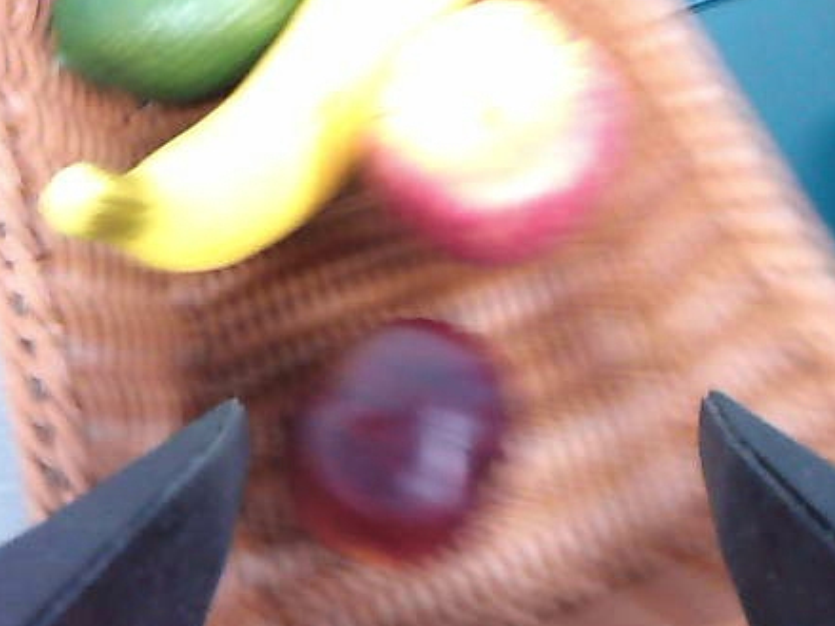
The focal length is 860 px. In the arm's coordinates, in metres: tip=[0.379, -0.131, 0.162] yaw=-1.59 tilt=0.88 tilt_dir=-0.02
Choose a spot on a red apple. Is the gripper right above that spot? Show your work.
Red apple: pixel (497, 136)
Spot straight below the gripper: (482, 525)
Offset right in the image ≈ 0.005 m
Offset up in the image ≈ 0.089 m
Image right, in the arm's axes = (cos(yaw), sin(yaw)) = (cos(-1.59), sin(-1.59)) = (-0.019, -1.000)
Image up, in the arm's axes = (-sin(yaw), cos(yaw)) = (1.000, -0.019)
Move = offset right × image right + offset up × image up = 0.005 × (-0.019, -1.000) + 0.089 × (1.000, -0.019) = (0.089, -0.007) m
New position = tip + move = (0.379, -0.131) + (0.089, -0.007) = (0.468, -0.138) m
Distance to move = √(0.089² + (-0.007)²) = 0.089 m
Lined up (within 0.02 m)? 0.089 ≥ 0.02, so no
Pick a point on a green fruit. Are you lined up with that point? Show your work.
Green fruit: pixel (172, 4)
Spot straight below the gripper: (482, 525)
Offset right in the image ≈ -0.088 m
Offset up in the image ≈ 0.142 m
Image right, in the arm's axes = (cos(yaw), sin(yaw)) = (cos(-1.59), sin(-1.59)) = (-0.019, -1.000)
Image up, in the arm's axes = (-sin(yaw), cos(yaw)) = (1.000, -0.019)
Move = offset right × image right + offset up × image up = -0.088 × (-0.019, -1.000) + 0.142 × (1.000, -0.019) = (0.144, 0.085) m
New position = tip + move = (0.379, -0.131) + (0.144, 0.085) = (0.523, -0.046) m
Distance to move = √(0.144² + 0.085²) = 0.167 m
Lined up (within 0.02 m)? 0.167 ≥ 0.02, so no
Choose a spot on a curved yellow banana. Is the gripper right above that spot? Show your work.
Curved yellow banana: pixel (244, 176)
Spot straight below the gripper: (482, 525)
Offset right in the image ≈ -0.062 m
Offset up in the image ≈ 0.086 m
Image right, in the arm's axes = (cos(yaw), sin(yaw)) = (cos(-1.59), sin(-1.59)) = (-0.019, -1.000)
Image up, in the arm's axes = (-sin(yaw), cos(yaw)) = (1.000, -0.019)
Move = offset right × image right + offset up × image up = -0.062 × (-0.019, -1.000) + 0.086 × (1.000, -0.019) = (0.087, 0.060) m
New position = tip + move = (0.379, -0.131) + (0.087, 0.060) = (0.466, -0.071) m
Distance to move = √(0.087² + 0.060²) = 0.106 m
Lined up (within 0.02 m)? 0.106 ≥ 0.02, so no
